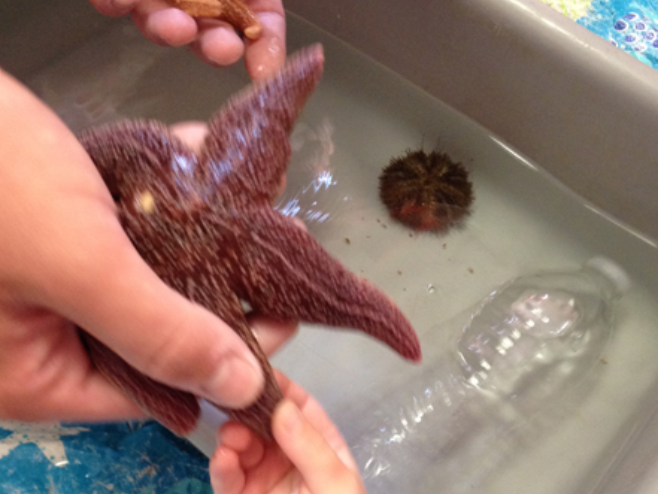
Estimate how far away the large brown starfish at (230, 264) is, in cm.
37.8
